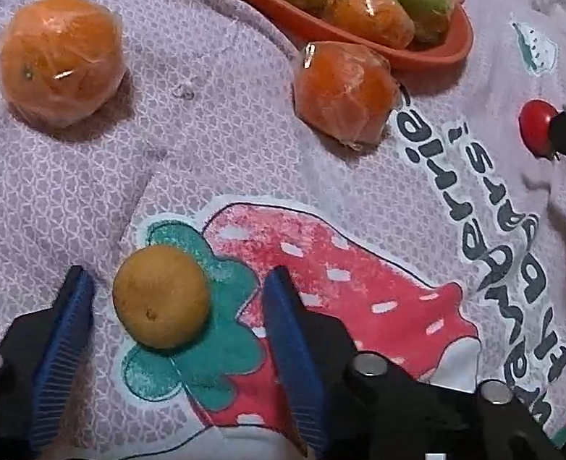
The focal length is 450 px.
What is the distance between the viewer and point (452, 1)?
213 millimetres

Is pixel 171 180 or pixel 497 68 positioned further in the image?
pixel 497 68

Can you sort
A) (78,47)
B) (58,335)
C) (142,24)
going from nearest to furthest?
(58,335) < (78,47) < (142,24)

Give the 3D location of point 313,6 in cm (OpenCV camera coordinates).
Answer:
(1.8, -10.0, 18.5)

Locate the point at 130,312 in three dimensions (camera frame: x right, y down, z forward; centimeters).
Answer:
(-3.7, 2.1, 10.6)

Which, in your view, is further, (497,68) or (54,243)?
(497,68)

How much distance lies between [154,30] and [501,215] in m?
0.171

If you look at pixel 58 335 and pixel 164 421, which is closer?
pixel 58 335

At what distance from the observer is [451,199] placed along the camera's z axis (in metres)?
0.182

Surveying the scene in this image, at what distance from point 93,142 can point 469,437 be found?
0.125 m

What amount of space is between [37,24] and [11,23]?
0.039ft

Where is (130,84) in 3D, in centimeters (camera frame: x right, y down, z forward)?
(-5.1, -4.9, 13.9)

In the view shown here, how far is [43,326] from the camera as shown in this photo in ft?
0.274

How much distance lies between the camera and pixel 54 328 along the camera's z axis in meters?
0.084

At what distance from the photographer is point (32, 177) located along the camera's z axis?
11.1 cm

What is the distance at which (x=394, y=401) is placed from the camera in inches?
3.01

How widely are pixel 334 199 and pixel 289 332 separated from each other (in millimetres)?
69

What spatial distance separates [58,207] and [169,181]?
3.4cm

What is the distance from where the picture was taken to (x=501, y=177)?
20.1cm

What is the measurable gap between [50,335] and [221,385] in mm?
52

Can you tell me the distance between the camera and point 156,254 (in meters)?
0.112

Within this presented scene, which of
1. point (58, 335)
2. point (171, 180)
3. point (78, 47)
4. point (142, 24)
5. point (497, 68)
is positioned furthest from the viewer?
point (497, 68)

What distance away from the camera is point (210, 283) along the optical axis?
12.5 cm
